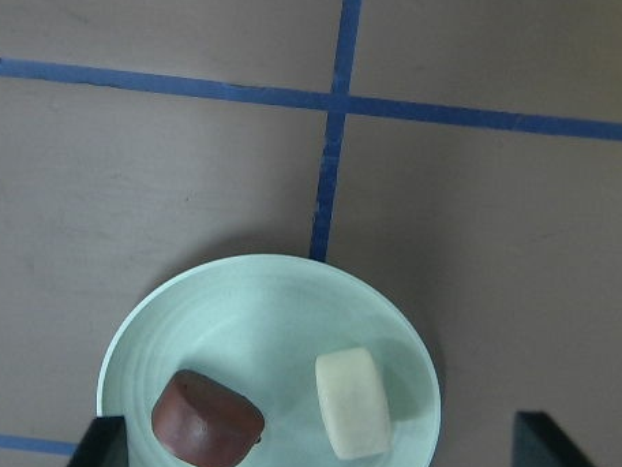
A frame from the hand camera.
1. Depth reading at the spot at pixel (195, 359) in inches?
15.2 inches
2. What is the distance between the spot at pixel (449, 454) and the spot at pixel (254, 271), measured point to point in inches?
6.8 inches
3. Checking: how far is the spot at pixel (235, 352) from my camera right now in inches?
15.2 inches
